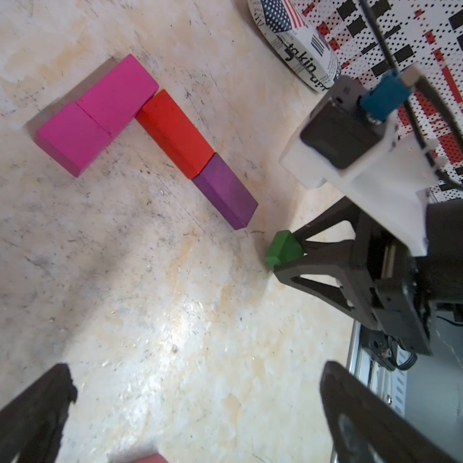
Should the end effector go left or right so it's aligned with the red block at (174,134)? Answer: left
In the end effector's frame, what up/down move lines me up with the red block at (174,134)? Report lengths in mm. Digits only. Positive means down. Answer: -59
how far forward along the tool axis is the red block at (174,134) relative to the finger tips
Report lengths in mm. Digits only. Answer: 142
